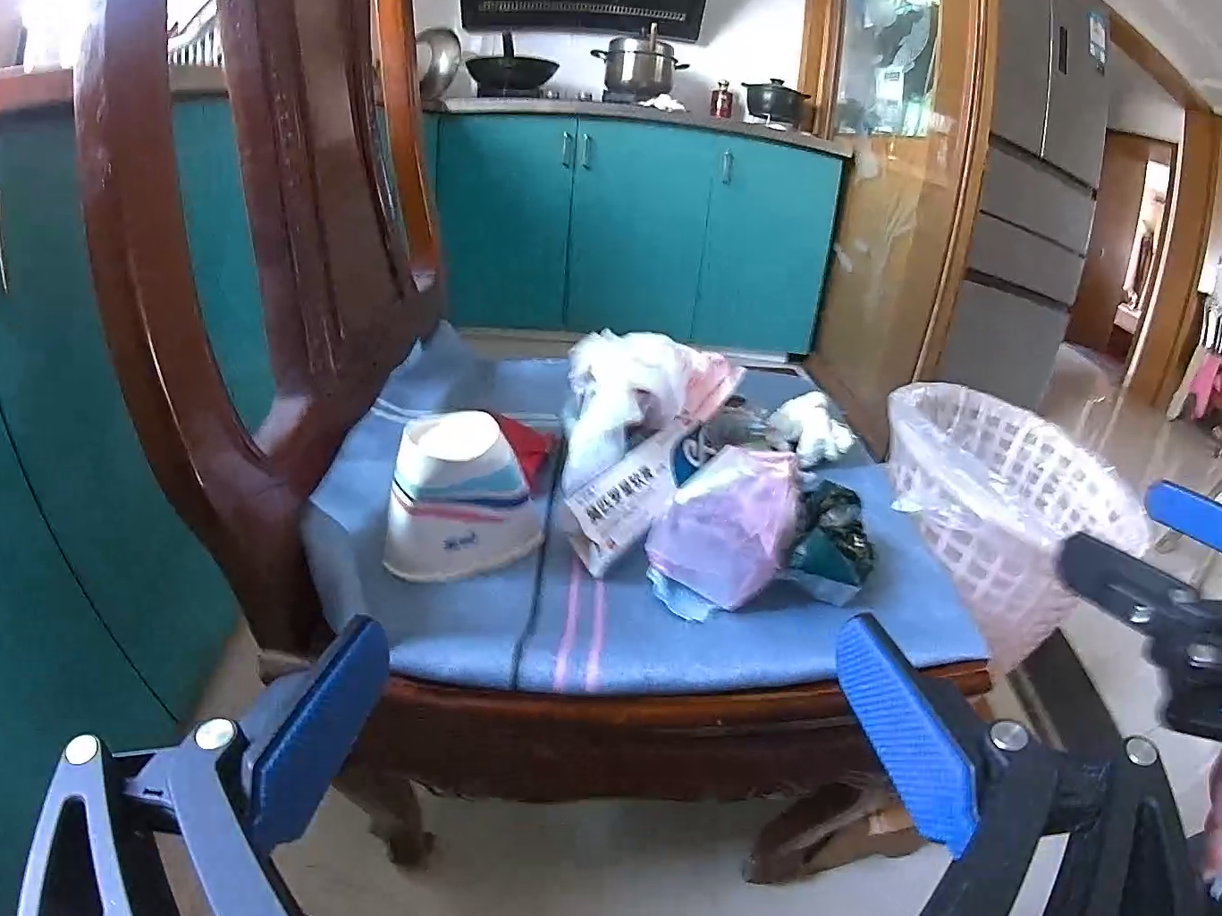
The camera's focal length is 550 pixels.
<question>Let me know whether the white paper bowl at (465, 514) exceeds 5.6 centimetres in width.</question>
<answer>yes</answer>
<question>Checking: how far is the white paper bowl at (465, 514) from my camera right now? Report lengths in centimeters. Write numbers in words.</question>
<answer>twenty-nine centimetres</answer>
